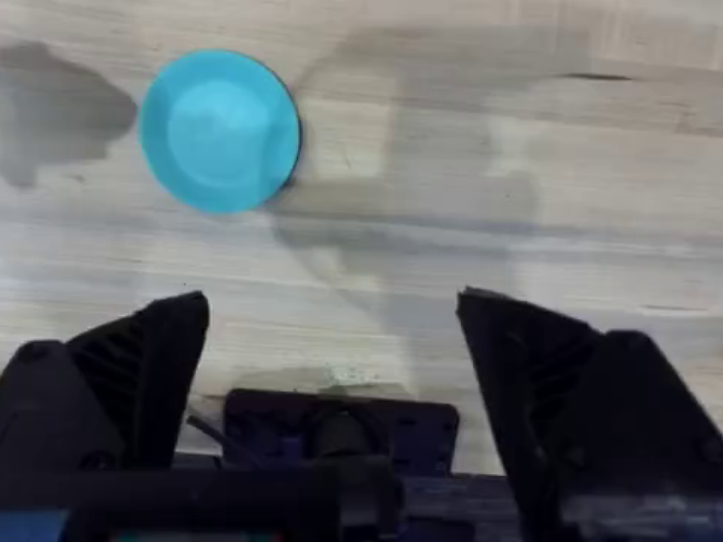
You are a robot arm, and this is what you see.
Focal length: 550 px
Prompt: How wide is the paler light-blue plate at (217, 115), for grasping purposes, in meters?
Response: Maybe 0.114 meters.

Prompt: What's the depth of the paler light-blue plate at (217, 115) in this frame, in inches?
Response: Somewhere near 15.5 inches.

